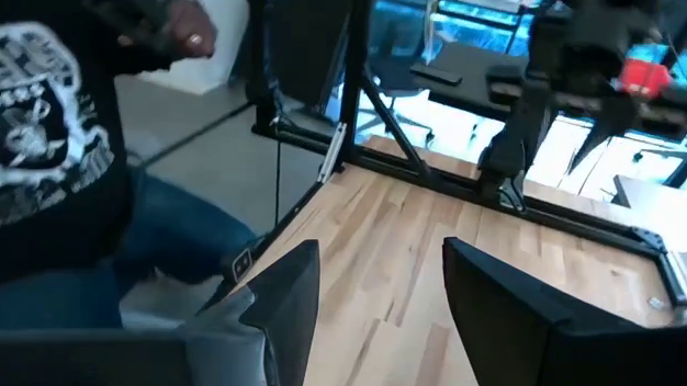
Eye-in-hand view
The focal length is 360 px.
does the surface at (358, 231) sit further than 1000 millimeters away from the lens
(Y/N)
N.

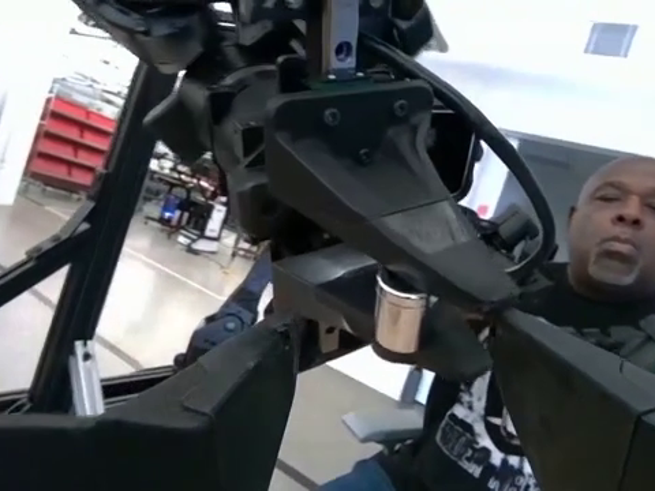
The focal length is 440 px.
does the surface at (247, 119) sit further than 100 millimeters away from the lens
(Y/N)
Y.

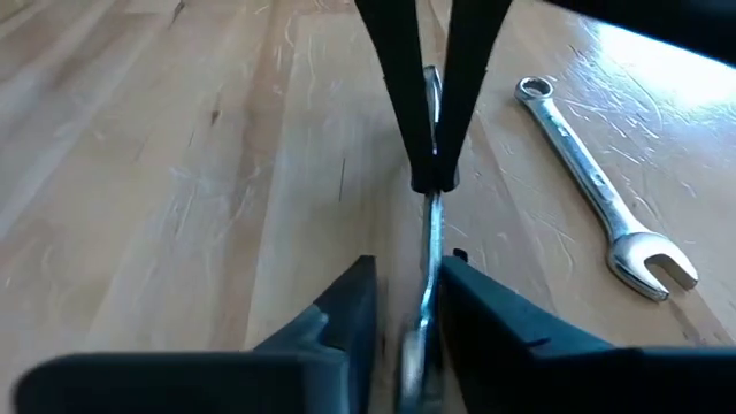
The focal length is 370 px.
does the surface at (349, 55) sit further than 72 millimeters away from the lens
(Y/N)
Y.

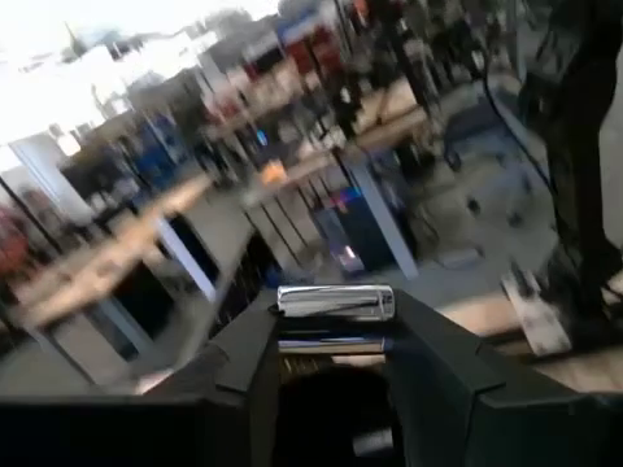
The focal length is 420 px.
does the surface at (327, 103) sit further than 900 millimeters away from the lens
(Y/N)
Y.

